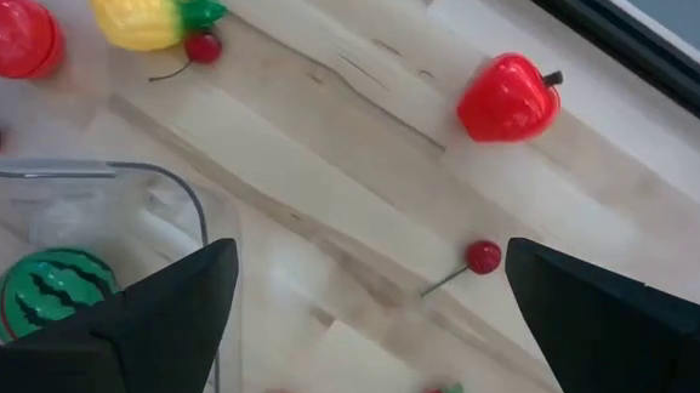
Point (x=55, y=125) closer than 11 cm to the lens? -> no
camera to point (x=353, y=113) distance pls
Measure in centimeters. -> 28.3 cm
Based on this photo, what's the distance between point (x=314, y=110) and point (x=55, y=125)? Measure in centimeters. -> 18.4 cm
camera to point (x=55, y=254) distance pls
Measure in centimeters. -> 23.3 cm
